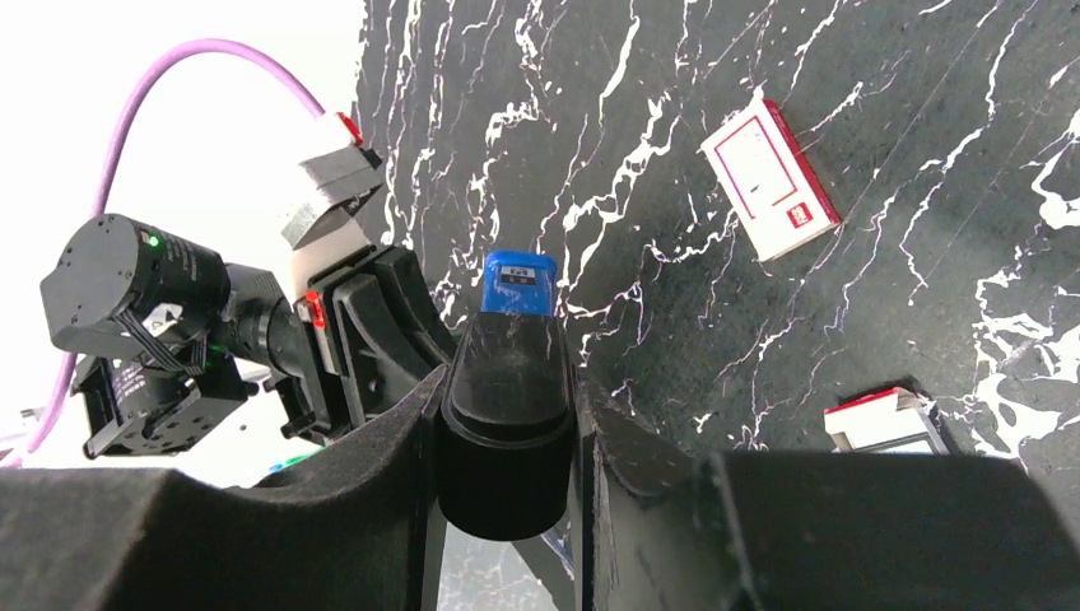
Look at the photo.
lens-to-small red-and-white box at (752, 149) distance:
0.266 m
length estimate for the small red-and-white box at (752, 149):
0.070 m
